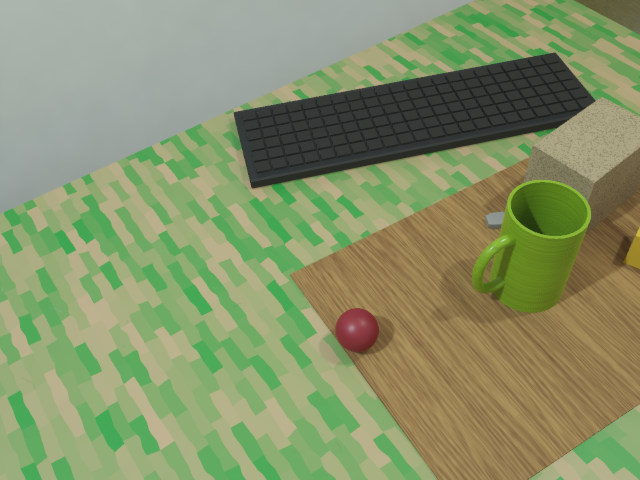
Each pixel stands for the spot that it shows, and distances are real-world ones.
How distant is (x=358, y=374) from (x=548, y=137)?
29.8 cm

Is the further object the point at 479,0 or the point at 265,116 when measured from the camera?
the point at 479,0

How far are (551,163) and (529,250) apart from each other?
0.120 m

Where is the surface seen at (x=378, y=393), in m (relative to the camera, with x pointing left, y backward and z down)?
(-0.051, -0.592, 0.135)

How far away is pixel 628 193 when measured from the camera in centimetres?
71.5

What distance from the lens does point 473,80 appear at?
0.855m

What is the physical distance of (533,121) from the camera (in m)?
0.802

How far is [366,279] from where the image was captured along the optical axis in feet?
2.214

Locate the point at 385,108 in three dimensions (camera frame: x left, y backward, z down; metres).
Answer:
(-0.080, -0.826, -0.161)

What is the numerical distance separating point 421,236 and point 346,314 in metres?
0.151

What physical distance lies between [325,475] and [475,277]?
213 millimetres

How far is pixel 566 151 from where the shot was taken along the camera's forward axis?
650 mm

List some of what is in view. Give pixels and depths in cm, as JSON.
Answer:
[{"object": "keyboard", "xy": [407, 118], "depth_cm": 81.2}, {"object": "mug", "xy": [531, 254], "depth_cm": 58.0}]

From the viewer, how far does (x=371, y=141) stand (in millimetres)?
788

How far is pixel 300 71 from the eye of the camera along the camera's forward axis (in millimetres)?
1036

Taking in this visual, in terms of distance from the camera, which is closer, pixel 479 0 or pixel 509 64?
pixel 509 64

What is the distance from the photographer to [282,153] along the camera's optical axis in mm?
781

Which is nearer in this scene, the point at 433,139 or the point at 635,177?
the point at 635,177
